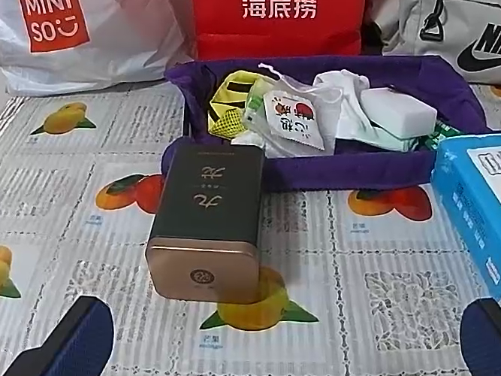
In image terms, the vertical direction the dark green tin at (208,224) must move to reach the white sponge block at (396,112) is up.
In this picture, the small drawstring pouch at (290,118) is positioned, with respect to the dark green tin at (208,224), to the right.
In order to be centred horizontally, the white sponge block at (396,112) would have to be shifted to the left.
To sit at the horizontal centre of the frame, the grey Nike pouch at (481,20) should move left.
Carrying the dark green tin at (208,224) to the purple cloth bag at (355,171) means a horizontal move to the right in the frame.
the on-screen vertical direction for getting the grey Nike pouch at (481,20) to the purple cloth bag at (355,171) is down
